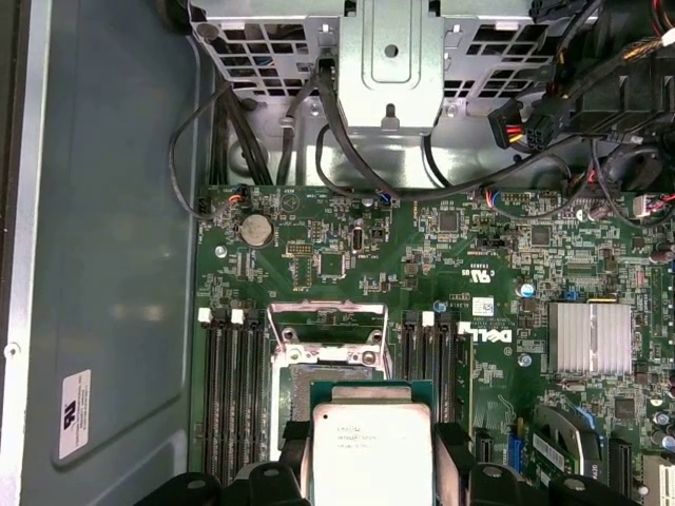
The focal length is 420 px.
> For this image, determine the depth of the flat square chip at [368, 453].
14.3 cm.
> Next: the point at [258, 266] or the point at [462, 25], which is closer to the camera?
The point at [462, 25].
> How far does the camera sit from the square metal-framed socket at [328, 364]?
26.2 cm.
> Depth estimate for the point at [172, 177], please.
23.6 cm.
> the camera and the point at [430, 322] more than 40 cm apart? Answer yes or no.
No.
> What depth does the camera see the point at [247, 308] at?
26.9 cm.
